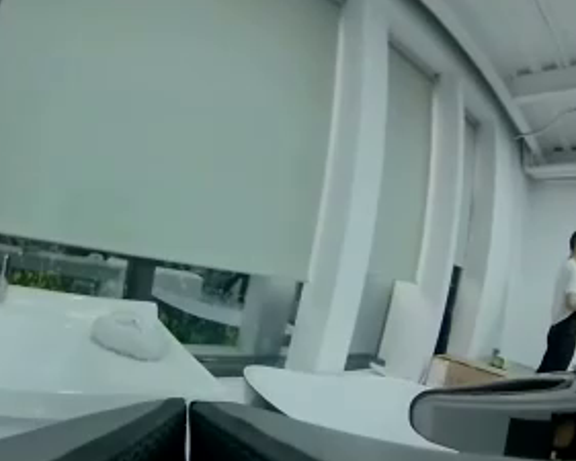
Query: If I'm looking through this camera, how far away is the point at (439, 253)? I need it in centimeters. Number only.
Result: 215
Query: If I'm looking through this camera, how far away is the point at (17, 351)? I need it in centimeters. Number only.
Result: 43
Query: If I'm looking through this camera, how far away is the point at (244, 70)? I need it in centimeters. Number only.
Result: 124
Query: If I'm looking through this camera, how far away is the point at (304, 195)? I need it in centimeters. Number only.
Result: 148
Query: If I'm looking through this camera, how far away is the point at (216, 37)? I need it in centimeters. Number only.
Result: 115
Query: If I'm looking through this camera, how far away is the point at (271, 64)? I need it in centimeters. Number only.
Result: 133
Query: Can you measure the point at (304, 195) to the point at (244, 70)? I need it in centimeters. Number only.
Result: 61
